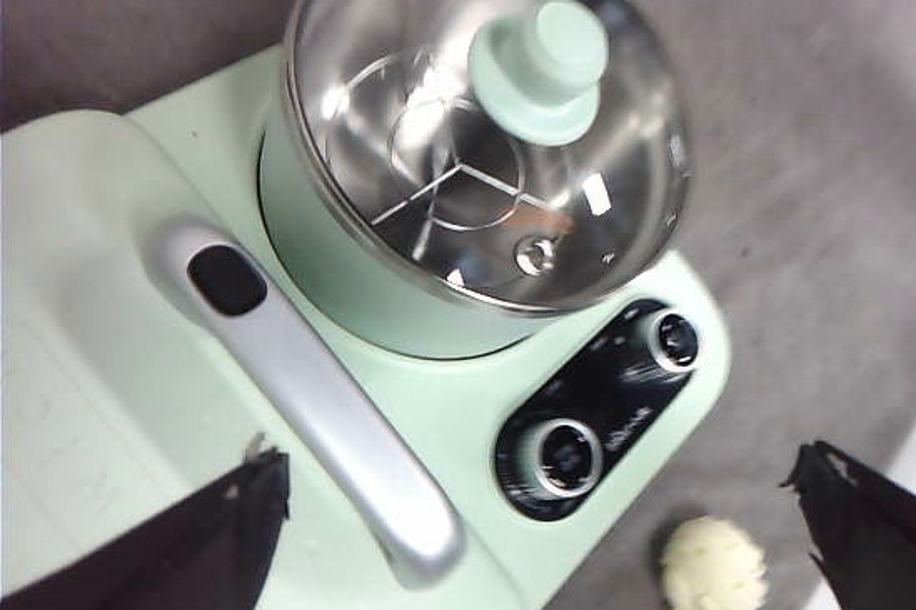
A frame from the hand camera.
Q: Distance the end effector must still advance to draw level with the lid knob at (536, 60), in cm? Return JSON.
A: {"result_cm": 14.3}
